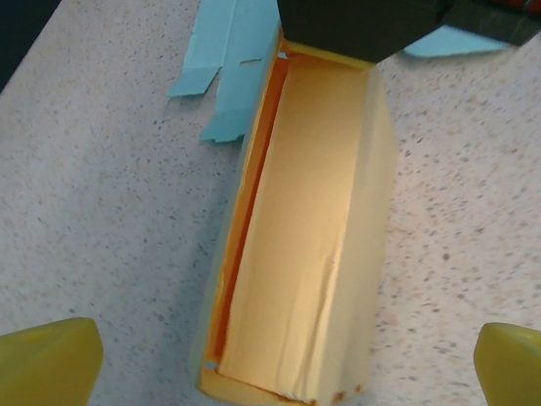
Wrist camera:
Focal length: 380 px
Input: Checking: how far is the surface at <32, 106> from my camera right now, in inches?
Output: About 17 inches
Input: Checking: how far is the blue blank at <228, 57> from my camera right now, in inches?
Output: About 13 inches
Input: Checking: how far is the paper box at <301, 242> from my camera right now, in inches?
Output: About 5 inches
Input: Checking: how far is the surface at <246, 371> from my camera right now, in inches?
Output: About 5 inches
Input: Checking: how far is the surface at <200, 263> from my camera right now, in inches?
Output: About 11 inches
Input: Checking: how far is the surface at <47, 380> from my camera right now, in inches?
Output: About 3 inches
